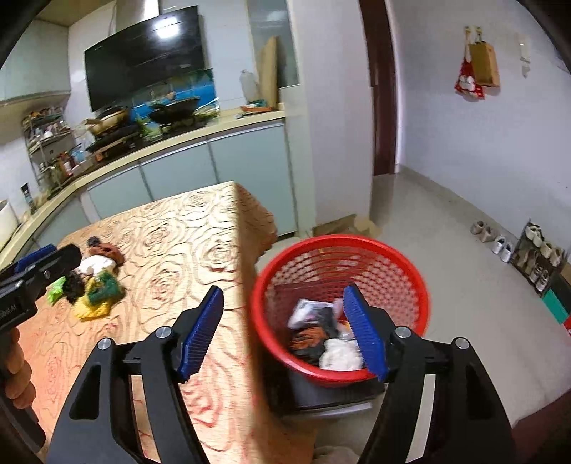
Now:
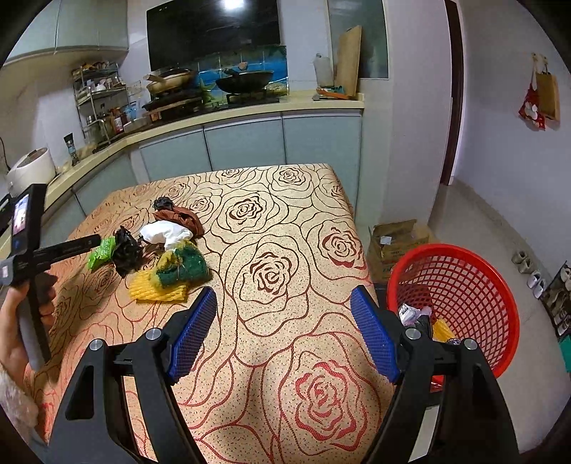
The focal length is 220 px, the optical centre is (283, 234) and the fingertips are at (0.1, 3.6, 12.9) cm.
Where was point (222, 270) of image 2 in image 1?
[133, 288]
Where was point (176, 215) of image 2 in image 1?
[102, 250]
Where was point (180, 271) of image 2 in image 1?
[101, 291]
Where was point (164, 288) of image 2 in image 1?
[92, 306]
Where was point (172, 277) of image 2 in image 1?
[96, 297]
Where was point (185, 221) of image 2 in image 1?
[107, 253]
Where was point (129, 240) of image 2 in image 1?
[73, 274]
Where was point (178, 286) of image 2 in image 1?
[102, 303]
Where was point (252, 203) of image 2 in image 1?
[161, 230]
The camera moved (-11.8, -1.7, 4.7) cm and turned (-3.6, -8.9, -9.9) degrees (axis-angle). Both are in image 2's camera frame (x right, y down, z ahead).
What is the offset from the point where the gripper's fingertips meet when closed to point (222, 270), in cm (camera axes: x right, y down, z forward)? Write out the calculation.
In image 1: (133, 288)
Lens distortion: too large to triangulate
Depth by eye ≈ 25.5 cm
Right of the camera ≈ -7.3 cm
Down from the camera ≈ 4.3 cm
From the fingertips = (right, down, depth) − fingertips = (-7.3, 4.3, 25.5) − (0.1, 3.6, 12.9) = (-7.4, 0.7, 12.6) cm
Between the fingers? no
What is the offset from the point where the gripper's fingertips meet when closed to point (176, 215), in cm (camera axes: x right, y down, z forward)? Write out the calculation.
In image 1: (102, 250)
Lens distortion: too large to triangulate
Depth by eye ≈ 28.2 cm
Right of the camera ≈ -15.0 cm
Down from the camera ≈ -2.6 cm
From the fingertips = (right, down, depth) − fingertips = (-15.0, -2.6, 28.2) − (0.1, 3.6, 12.9) = (-15.1, -6.2, 15.3) cm
Between the fingers? no
